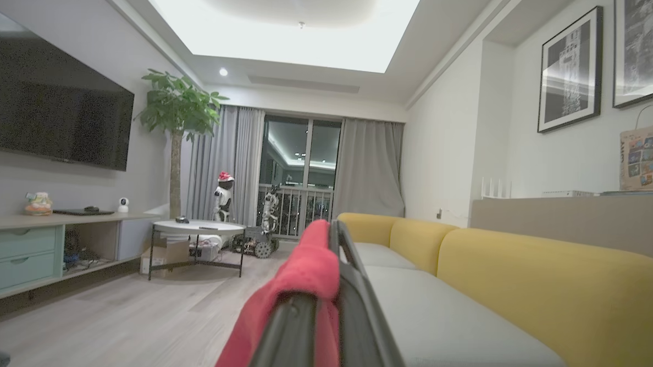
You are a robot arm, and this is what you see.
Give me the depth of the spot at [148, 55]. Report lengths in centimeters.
Estimated at 273.6 cm.

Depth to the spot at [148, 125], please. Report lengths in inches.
Depth: 107.6 in.

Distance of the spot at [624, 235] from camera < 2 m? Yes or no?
Yes.

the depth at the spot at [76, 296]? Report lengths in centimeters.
177.6 cm.

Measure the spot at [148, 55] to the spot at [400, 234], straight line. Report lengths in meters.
roughly 3.114 m

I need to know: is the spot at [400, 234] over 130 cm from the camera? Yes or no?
Yes.

